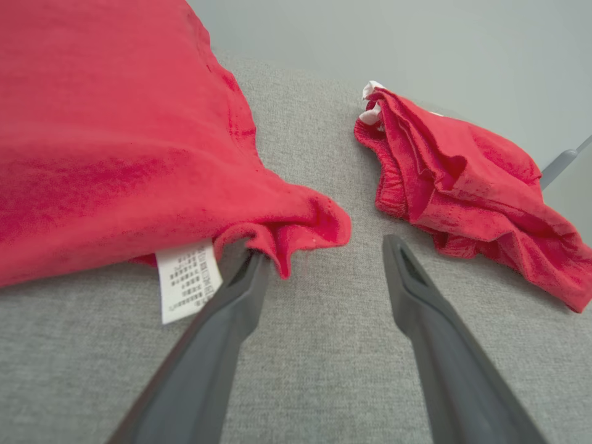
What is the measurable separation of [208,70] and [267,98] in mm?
48

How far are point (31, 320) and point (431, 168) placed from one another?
0.186 meters

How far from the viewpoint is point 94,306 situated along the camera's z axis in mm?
121

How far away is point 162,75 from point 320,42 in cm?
44.3

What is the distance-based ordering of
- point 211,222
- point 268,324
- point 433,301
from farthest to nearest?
1. point 268,324
2. point 211,222
3. point 433,301

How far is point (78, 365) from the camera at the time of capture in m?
0.109

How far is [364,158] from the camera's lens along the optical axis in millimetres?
224

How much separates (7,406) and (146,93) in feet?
0.499

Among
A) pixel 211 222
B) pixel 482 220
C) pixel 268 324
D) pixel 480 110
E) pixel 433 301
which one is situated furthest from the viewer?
pixel 480 110

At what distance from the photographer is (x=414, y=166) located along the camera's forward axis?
175 mm

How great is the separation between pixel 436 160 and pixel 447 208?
0.028 m

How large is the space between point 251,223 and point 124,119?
0.097m

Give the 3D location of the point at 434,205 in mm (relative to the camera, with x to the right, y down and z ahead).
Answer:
(72, -9, 153)

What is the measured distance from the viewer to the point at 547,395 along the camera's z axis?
14.7 centimetres

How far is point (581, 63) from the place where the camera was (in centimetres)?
53.2

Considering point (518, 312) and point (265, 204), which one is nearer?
point (265, 204)

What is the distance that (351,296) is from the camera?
15.1 centimetres

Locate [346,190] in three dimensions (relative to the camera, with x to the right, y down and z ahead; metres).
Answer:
(0.033, -0.020, 0.196)

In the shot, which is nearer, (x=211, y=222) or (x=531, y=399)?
(x=211, y=222)

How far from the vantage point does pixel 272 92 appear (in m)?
0.251

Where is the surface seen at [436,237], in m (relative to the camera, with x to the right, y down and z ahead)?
(0.087, 0.010, 0.184)

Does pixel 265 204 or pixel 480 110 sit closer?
pixel 265 204

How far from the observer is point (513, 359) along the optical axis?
0.154 m
